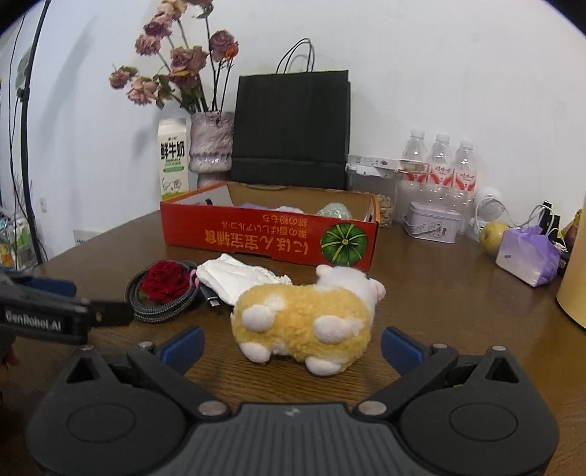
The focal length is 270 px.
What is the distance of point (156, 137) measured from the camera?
0.716 meters

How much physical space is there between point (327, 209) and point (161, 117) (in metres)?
0.633

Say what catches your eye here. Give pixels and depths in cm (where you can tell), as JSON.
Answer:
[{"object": "yellow-and-white plush toy", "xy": [304, 318], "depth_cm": 17.8}, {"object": "red rose", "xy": [163, 280], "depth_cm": 25.1}, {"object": "white cloth", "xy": [234, 276], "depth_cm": 25.9}, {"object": "purple bag", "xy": [529, 254]}, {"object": "tin", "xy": [432, 219], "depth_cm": 48.4}, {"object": "red cardboard box", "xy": [270, 238], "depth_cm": 36.0}]

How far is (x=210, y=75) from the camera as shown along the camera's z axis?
576 millimetres

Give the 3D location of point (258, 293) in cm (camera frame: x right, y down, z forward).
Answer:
(-2.5, 2.1, 19.0)

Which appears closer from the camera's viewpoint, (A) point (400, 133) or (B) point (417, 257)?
(B) point (417, 257)

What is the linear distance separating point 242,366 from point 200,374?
0.108 feet

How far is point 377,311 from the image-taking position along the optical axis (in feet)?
0.896

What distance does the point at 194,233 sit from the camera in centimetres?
39.0

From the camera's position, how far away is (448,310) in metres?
0.272

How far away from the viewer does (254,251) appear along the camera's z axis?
37.5 cm

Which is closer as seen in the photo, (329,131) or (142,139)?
(329,131)

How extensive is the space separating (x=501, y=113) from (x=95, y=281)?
0.882m

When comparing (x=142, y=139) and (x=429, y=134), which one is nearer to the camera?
(x=429, y=134)

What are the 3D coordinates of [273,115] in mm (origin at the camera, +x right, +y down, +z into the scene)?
(-44, -316, 515)

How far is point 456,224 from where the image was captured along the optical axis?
0.480 meters

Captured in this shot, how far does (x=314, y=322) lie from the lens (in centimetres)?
17.4

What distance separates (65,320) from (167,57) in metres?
0.868
